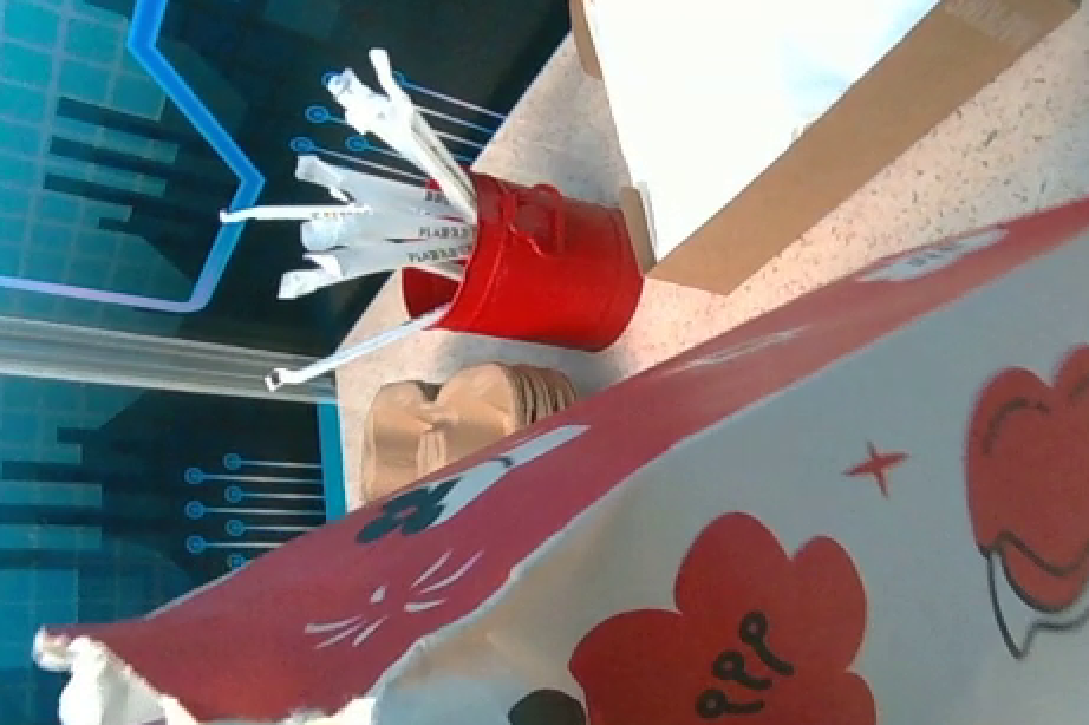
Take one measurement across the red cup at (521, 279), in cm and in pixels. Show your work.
Real span: about 8.9 cm
Endpoints: (512, 340), (537, 186)
Apparent span = sqrt((537 - 512)^2 + (340 - 186)^2) = 156 px
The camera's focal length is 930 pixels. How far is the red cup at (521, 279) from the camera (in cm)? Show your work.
Depth = focal length * real span / apparent span = 930 * 8.9 / 156 = 53.1 cm
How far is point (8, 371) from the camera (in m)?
0.882
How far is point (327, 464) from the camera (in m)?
1.022
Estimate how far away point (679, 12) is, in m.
0.473
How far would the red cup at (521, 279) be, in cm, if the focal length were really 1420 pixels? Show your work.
Depth = focal length * real span / apparent span = 1420 * 8.9 / 156 = 81.0 cm
